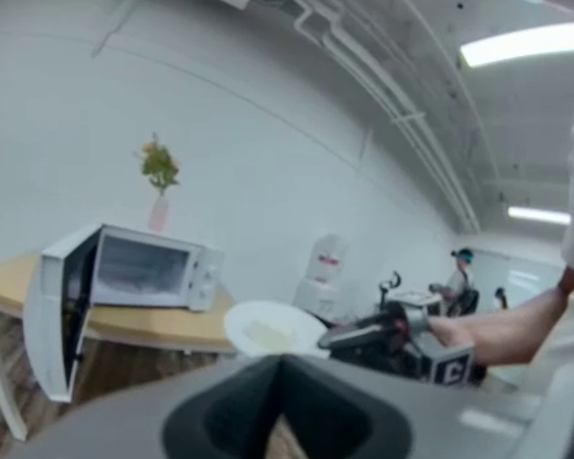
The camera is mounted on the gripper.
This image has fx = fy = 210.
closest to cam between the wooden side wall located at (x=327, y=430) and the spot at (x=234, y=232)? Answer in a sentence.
There isn't a wooden side wall in this view.
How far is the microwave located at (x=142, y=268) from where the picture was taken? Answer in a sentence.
I'd estimate 734 millimetres.
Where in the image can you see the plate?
(x=274, y=329)
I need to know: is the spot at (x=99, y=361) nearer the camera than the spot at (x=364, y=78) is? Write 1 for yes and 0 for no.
1
